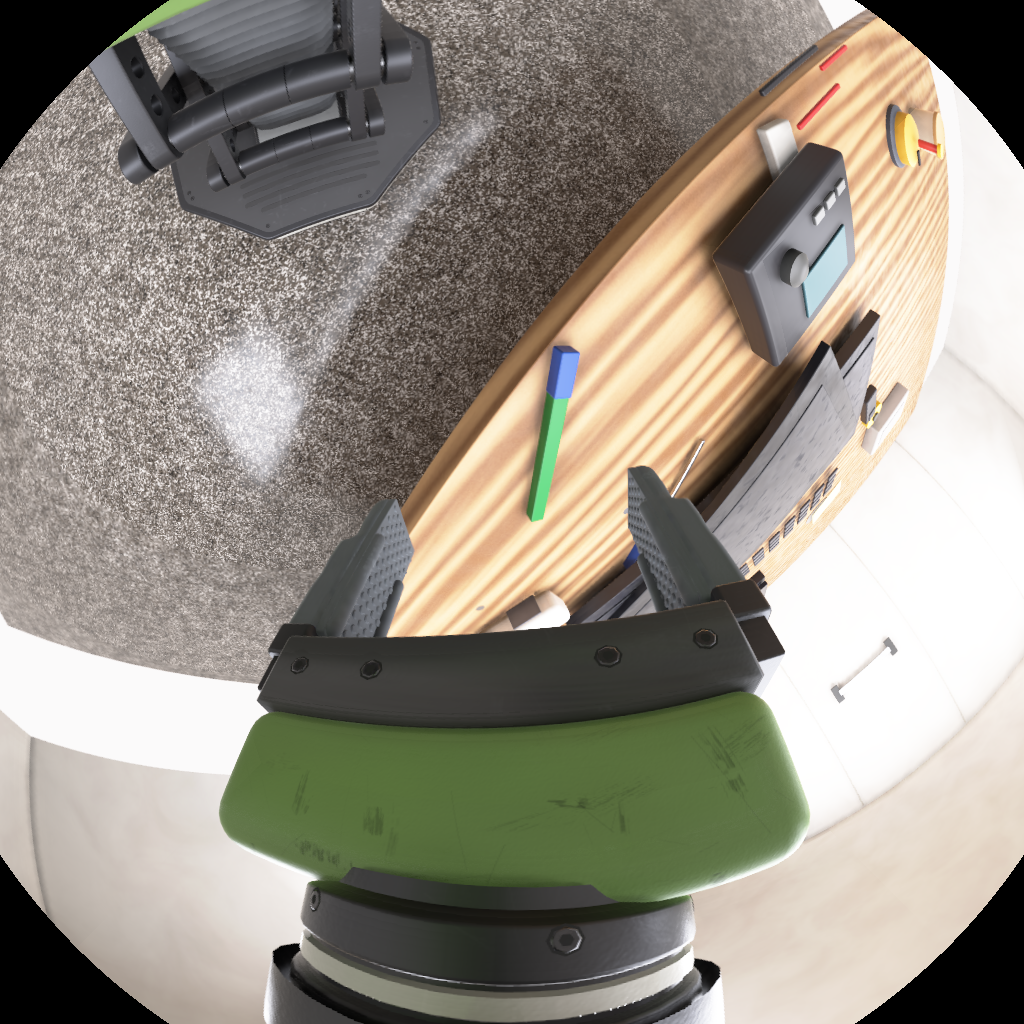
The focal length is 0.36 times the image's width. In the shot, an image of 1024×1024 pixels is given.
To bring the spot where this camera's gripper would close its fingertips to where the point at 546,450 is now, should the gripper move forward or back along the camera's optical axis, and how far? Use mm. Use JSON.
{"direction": "forward", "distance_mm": 240}

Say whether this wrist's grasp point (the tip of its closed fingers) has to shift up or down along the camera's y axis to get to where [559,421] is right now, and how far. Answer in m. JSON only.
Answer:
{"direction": "up", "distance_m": 0.093}

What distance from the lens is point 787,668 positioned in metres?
1.80

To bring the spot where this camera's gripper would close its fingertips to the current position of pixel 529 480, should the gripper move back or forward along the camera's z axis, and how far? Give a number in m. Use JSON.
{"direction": "forward", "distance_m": 0.289}

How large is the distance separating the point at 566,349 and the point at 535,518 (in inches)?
8.60

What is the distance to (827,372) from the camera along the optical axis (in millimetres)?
402

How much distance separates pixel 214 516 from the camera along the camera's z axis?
40.86 inches

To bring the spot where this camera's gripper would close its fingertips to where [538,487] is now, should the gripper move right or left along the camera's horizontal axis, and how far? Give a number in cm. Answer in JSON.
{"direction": "right", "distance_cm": 3.0}

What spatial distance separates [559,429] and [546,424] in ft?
0.05

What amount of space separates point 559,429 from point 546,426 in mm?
14

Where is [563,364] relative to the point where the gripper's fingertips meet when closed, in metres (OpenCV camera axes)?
(0.047, -0.136, 0.169)

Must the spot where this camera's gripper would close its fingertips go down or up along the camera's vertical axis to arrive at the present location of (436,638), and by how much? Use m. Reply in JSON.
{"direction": "down", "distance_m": 0.024}

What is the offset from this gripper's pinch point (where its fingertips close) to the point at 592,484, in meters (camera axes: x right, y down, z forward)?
(0.109, -0.037, 0.342)

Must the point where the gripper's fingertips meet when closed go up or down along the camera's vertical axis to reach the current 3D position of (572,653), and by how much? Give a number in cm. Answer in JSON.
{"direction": "down", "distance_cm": 2.4}

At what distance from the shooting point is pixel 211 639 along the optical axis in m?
1.43

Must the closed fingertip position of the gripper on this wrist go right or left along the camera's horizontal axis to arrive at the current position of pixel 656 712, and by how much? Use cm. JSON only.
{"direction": "right", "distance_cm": 2.1}

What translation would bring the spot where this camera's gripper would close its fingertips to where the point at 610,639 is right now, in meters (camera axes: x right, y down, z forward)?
(0.017, 0.022, -0.093)

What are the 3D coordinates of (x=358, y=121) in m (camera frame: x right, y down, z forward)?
(-0.203, -0.517, 0.262)

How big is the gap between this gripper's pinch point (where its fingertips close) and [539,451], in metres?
0.26

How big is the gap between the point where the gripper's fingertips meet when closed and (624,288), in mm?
286
